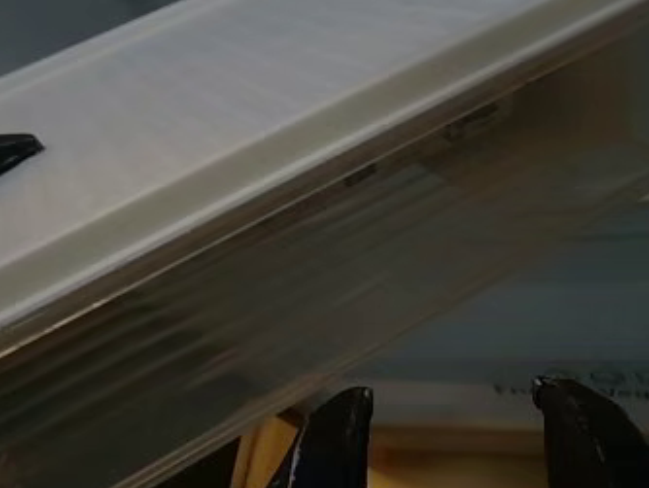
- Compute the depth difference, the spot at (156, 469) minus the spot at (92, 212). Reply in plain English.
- By about 0.034 metres.
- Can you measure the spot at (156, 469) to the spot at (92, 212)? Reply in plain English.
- Roughly 0.063 metres in a straight line.
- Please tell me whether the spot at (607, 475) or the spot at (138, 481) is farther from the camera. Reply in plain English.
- The spot at (138, 481) lies farther out.
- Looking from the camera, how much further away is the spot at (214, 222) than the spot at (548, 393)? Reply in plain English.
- The spot at (214, 222) sits 0.037 metres further back.
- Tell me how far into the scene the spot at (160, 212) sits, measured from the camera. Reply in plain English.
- Its depth is about 0.135 metres.
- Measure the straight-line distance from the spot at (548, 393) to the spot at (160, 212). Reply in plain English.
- Somewhere around 0.071 metres.
